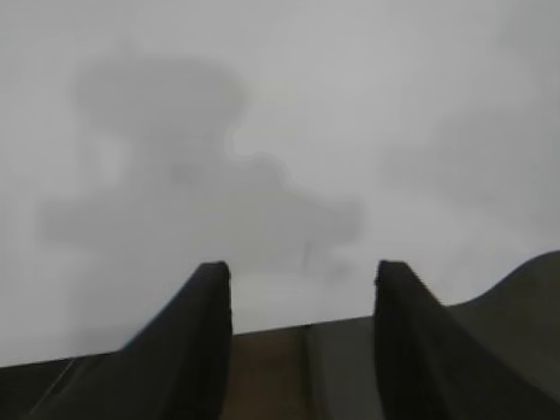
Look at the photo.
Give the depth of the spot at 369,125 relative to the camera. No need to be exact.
Estimated at 35 cm.
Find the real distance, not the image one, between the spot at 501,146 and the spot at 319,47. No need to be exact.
Somewhere around 12 cm.
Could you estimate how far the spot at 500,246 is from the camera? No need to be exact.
The camera is 36 cm from the spot at 500,246.
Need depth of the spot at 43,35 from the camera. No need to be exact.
It's roughly 34 cm from the lens.
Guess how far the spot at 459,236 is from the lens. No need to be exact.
It's roughly 36 cm from the lens.
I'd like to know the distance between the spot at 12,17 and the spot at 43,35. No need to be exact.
Looks like 2 cm.
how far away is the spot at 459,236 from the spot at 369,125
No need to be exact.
The distance is about 8 cm.
